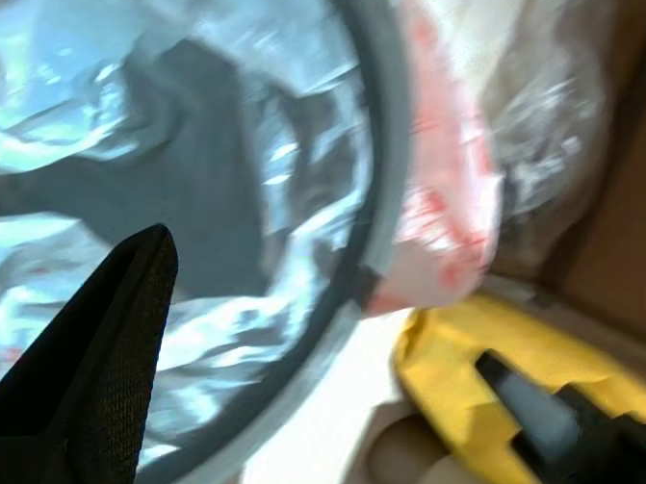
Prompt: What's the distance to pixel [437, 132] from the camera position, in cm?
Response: 46.6cm

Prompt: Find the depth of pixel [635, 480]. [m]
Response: 0.266m

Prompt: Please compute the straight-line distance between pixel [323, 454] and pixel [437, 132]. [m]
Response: 0.545m

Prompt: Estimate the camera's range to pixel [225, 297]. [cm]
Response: 30.6cm

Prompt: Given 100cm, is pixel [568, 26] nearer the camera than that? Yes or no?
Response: yes

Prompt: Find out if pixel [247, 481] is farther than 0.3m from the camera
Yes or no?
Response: yes

